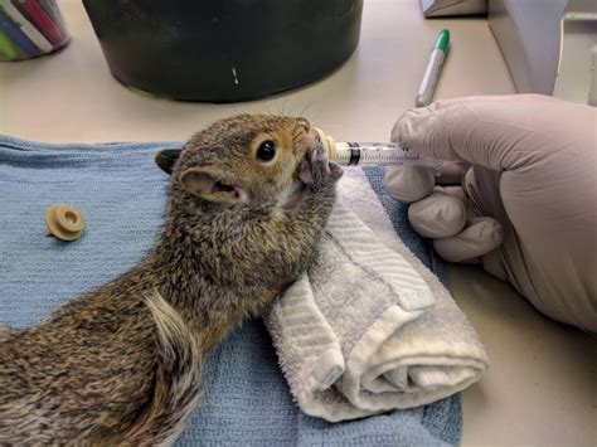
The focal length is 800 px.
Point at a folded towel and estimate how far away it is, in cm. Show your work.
Location: (370, 321)
Edges: (340, 183), (401, 407)
Apparent size = sqrt((401 - 340)^2 + (407 - 183)^2) = 232 px
True size ≈ 8.1 cm
Depth = focal length * true size / apparent size = 800 * 8.1 / 232 = 27.9 cm
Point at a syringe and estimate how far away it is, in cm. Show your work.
Location: (375, 154)
Edges: (324, 146), (443, 164)
Apparent size = sqrt((443 - 324)^2 + (164 - 146)^2) = 120 px
True size ≈ 5.0 cm
Depth = focal length * true size / apparent size = 800 * 5.0 / 120 = 33.3 cm
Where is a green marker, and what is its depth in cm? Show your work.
Location: (433, 69)
Edges: (421, 106), (446, 29)
Apparent size = sqrt((446 - 421)^2 + (106 - 29)^2) = 81 px
True size ≈ 4.2 cm
Depth = focal length * true size / apparent size = 800 * 4.2 / 81 = 41.5 cm
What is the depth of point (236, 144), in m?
0.31
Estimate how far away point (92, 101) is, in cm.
44.8
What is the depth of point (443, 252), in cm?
32.6
